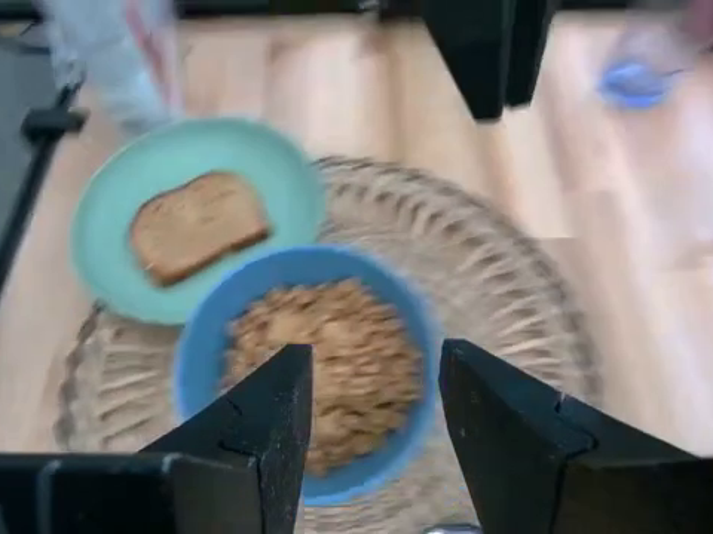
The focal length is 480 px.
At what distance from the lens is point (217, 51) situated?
1.687 ft

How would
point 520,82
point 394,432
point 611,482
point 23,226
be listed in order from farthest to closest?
point 23,226 > point 394,432 > point 520,82 > point 611,482

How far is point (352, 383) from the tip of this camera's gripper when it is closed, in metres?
0.179

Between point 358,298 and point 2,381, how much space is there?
0.263m

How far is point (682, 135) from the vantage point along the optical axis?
1.526 ft

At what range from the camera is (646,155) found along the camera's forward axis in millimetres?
451

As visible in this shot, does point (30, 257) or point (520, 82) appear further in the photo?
point (30, 257)

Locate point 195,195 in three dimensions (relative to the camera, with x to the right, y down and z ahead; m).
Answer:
(-0.132, -0.059, 0.390)

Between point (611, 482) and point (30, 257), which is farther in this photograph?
point (30, 257)

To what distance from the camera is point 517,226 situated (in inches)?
15.79

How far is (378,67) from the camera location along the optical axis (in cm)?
50.4

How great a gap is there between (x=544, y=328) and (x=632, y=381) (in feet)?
0.228

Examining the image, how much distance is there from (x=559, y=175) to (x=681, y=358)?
6.93 inches

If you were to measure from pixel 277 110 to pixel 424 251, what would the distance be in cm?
21.1

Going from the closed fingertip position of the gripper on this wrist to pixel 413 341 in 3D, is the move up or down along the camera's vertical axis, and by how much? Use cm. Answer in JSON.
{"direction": "down", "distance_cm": 2.5}

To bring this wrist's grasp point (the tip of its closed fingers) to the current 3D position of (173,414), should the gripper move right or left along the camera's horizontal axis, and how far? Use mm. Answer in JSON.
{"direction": "left", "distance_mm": 130}

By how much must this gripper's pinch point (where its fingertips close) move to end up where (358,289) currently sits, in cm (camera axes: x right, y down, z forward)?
(-0.5, -0.5, 20.0)

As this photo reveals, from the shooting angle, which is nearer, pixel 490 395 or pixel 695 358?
pixel 490 395

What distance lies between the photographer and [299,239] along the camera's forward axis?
0.364 metres

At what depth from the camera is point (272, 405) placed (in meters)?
0.071

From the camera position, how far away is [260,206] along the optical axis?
38.4 centimetres

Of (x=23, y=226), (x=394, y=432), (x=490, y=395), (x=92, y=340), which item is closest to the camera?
(x=490, y=395)

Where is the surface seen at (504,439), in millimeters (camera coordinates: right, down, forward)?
(23, 27, 76)

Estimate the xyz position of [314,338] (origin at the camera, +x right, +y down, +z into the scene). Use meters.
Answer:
(-0.026, 0.043, 0.289)

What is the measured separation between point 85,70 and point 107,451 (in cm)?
28.6

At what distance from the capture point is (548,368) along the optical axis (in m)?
0.340

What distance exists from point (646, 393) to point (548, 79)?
32.0cm
